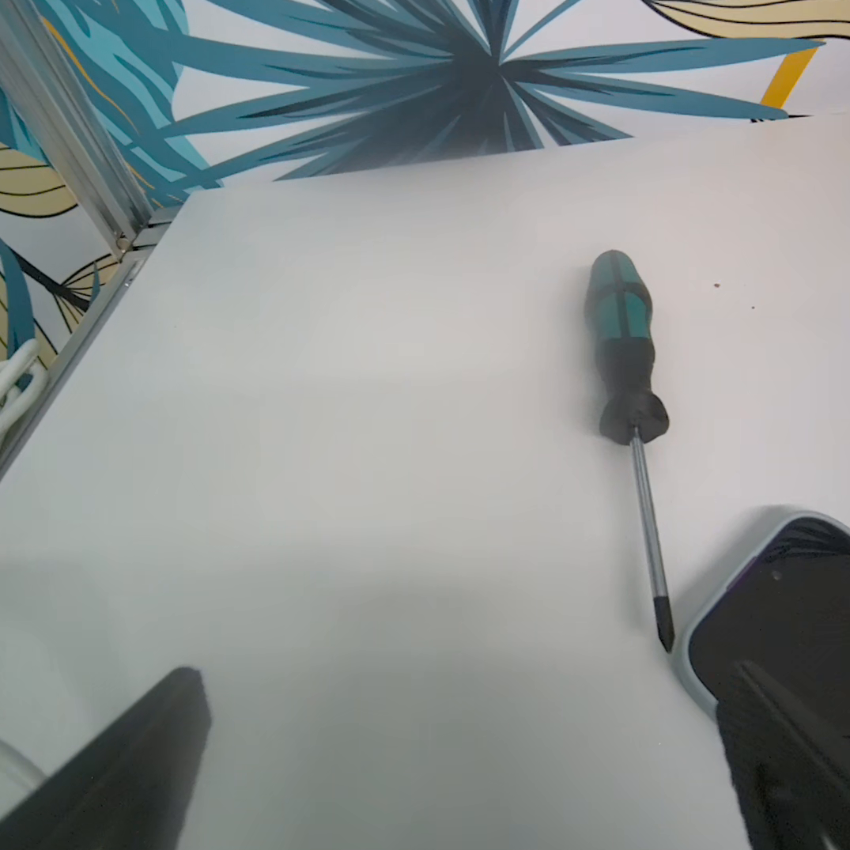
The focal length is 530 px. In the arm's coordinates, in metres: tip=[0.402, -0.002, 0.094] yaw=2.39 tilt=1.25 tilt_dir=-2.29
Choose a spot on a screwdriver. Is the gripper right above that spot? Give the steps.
Screwdriver: at (624, 339)
Spot straight below the gripper: (488, 781)
Offset right in the image ≈ 0.064 m
Offset up in the image ≈ 0.137 m
Image right, in the arm's axes = (cos(yaw), sin(yaw)) = (cos(2.39), sin(2.39)) = (-0.731, 0.683)
Image up, in the arm's axes = (-sin(yaw), cos(yaw)) = (-0.683, -0.731)
Move = offset right · image right + offset up · image up = 0.064 · (-0.731, 0.683) + 0.137 · (-0.683, -0.731) = (-0.140, -0.056) m
Goal = tip + move = (0.402, -0.002) + (-0.140, -0.056) = (0.262, -0.058) m
Distance to move = √((-0.140)² + (-0.056)²) = 0.151 m
Lined up (within 0.02 m)? 0.151 ≥ 0.02, so no
